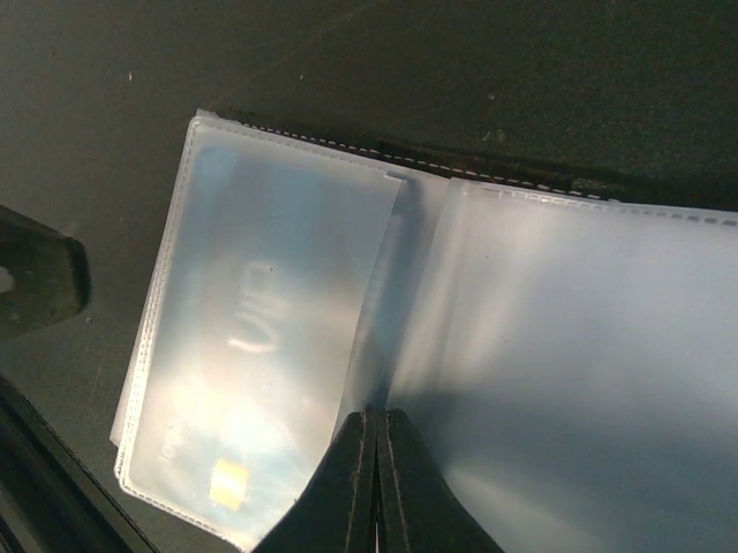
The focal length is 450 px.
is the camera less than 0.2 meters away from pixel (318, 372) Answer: yes
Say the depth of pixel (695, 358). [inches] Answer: Roughly 2.8 inches.
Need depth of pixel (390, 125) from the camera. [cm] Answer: Depth: 10.4 centimeters.
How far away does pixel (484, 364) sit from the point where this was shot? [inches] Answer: Looks like 3.3 inches.
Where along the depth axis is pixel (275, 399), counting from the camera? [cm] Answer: I'd estimate 10.0 centimeters.
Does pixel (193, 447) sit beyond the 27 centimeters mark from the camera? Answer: no
